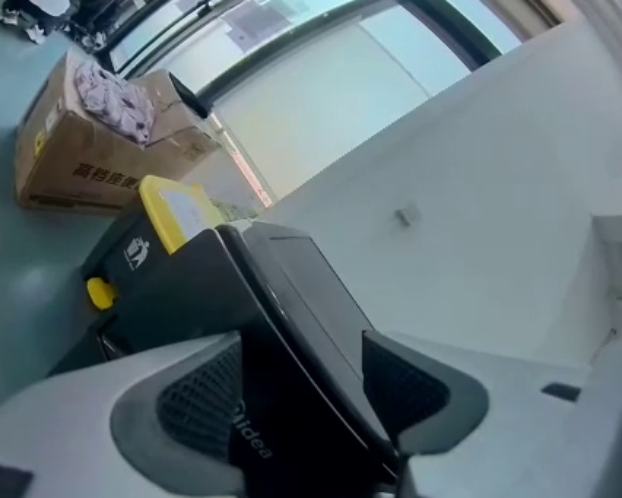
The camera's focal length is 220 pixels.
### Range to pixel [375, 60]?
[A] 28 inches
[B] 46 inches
B

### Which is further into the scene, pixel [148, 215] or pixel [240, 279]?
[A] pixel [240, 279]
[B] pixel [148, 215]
B

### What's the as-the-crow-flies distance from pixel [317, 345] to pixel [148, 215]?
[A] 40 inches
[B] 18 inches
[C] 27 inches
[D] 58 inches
C

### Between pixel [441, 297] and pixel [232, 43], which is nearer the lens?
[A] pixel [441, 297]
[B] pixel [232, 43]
A

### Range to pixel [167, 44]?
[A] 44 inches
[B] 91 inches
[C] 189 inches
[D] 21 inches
A

